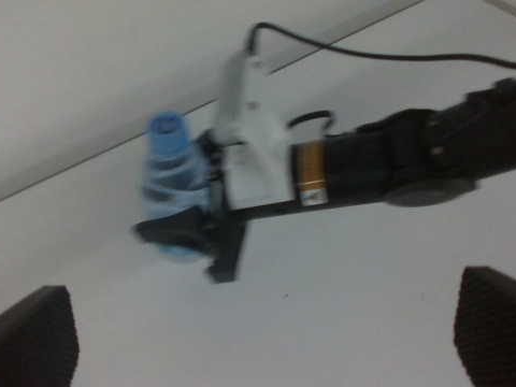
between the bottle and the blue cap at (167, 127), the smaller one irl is the blue cap.
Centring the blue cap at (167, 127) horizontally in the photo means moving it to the right.
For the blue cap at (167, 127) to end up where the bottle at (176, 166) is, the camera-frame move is 1 centimeter to the right, 3 centimeters down and 0 centimeters forward.
